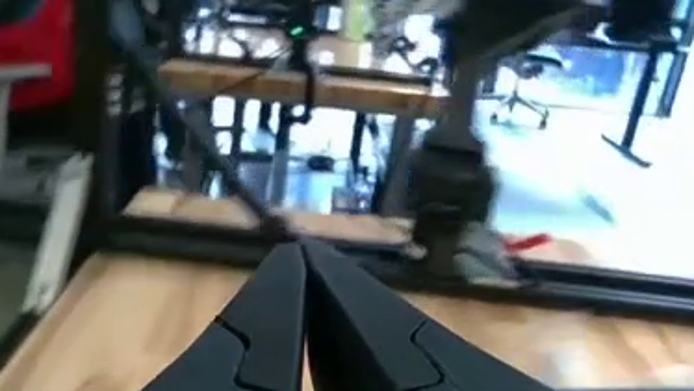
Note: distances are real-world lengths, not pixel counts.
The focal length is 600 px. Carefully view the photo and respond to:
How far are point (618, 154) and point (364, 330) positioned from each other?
4.552 m

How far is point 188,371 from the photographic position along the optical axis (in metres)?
0.062

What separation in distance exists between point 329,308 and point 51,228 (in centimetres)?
52.8

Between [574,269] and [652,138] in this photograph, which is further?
[652,138]

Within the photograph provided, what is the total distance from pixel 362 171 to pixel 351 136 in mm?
191

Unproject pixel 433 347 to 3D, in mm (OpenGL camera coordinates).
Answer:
(9, -17, -70)

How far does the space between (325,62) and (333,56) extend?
5.8cm

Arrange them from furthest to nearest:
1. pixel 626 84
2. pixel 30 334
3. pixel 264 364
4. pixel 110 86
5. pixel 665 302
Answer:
pixel 626 84 > pixel 665 302 > pixel 110 86 > pixel 30 334 > pixel 264 364

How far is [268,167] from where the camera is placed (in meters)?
2.842

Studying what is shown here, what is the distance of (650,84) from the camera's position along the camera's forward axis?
4385 mm

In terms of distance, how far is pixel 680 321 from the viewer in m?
0.657

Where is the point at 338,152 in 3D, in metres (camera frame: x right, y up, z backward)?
(-0.049, 0.205, -2.888)

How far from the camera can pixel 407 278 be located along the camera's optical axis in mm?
629

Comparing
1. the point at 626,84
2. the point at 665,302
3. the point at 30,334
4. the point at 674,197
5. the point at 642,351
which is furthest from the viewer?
the point at 626,84

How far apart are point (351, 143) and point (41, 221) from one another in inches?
89.72

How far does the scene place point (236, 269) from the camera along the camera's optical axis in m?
0.616

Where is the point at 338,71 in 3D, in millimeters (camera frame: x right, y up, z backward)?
(-27, 338, -1641)

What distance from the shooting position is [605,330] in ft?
2.039

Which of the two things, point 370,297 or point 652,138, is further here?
point 652,138

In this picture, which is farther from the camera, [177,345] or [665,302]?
[665,302]

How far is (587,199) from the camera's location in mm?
3412

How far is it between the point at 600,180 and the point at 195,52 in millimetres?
2772

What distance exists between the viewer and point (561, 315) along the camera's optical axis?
0.632m
